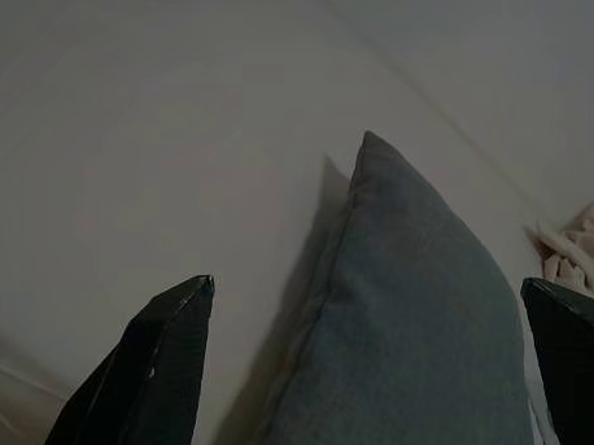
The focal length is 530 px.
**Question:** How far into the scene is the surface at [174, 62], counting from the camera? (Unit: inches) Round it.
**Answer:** About 22 inches from the camera.

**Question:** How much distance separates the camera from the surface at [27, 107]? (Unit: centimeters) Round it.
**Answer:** Close to 42 centimeters.

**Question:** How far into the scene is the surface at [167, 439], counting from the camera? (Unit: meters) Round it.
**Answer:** 0.08 meters.

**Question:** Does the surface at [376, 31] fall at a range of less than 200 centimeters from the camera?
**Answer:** Yes

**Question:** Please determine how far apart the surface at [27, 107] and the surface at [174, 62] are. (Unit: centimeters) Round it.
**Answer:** 18 centimeters

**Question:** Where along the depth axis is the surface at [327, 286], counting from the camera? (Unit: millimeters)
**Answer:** I'd say 375 millimeters.

